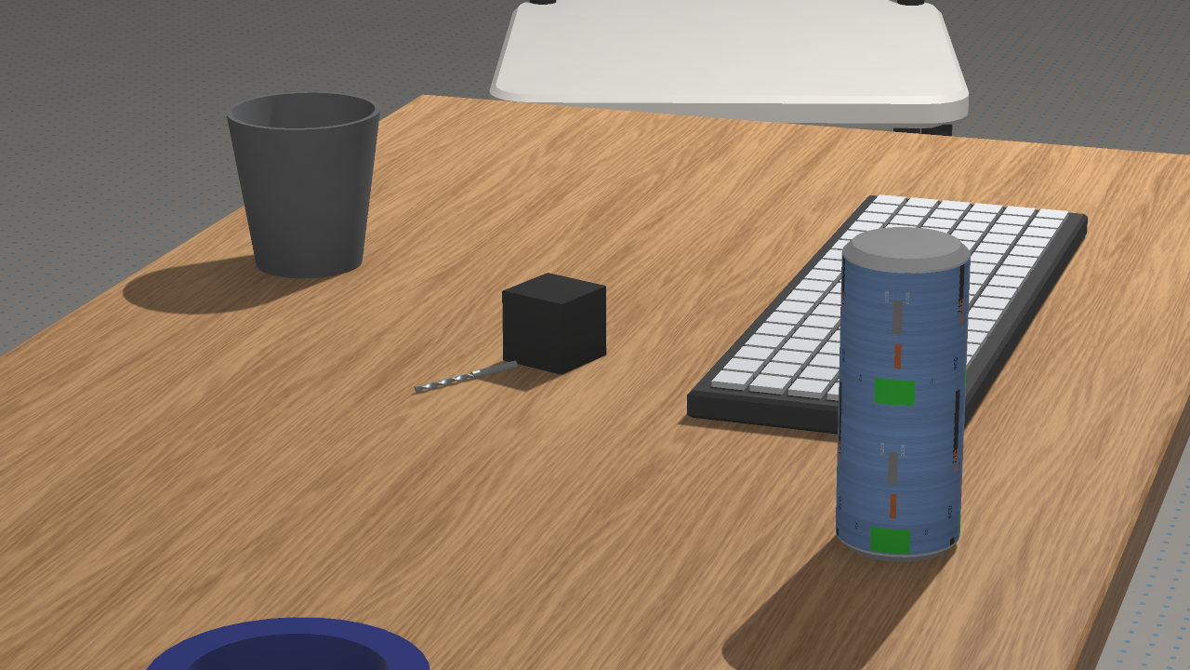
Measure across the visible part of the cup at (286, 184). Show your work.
Physical span ~ 7.2 cm
Endpoints: (240, 184), (371, 184)
Apparent span = 371 - 240 = 131 px
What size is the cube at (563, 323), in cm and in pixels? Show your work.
Physical span ~ 5.2 cm
Endpoints: (503, 323), (605, 323)
Apparent span = 605 - 503 = 102 px
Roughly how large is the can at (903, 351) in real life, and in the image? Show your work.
Physical span ~ 14.0 cm
Endpoints: (899, 561), (906, 227)
Apparent span = sqrt((906 - 899)**2 + (561 - 227)**2) = 334 px
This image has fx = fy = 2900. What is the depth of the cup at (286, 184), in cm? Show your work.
Depth = focal length * physical span / apparent span = 2900 * 7.2 / 131 = 159.4 cm
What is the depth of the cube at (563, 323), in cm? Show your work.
Depth = focal length * physical span / apparent span = 2900 * 5.2 / 102 = 147.8 cm
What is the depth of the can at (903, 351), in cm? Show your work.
Depth = focal length * physical span / apparent span = 2900 * 14.0 / 334 = 121.6 cm
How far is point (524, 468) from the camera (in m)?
1.328
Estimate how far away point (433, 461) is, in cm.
133.8
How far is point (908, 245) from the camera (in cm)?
119.8
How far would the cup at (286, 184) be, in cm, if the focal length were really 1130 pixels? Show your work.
Depth = focal length * physical span / apparent span = 1130 * 7.2 / 131 = 62.1 cm
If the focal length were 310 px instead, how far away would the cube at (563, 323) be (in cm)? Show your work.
Depth = focal length * physical span / apparent span = 310 * 5.2 / 102 = 15.8 cm
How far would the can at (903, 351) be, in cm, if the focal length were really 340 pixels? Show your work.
Depth = focal length * physical span / apparent span = 340 * 14.0 / 334 = 14.3 cm
